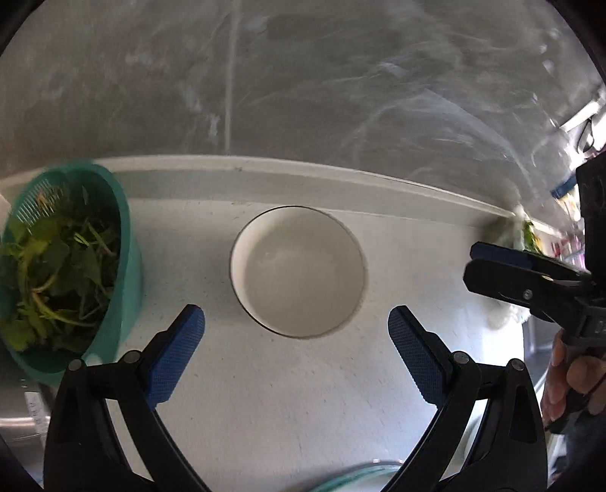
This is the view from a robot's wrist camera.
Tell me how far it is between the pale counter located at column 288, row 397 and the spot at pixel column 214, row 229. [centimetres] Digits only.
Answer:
17.7
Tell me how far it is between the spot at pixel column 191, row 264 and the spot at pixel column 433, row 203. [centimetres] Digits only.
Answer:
31.6
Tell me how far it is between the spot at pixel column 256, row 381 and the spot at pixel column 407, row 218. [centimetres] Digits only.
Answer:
28.0
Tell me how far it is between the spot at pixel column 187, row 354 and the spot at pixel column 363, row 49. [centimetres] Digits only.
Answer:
21.3
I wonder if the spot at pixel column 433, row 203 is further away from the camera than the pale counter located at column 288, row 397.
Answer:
Yes.
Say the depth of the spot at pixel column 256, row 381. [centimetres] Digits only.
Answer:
18.2
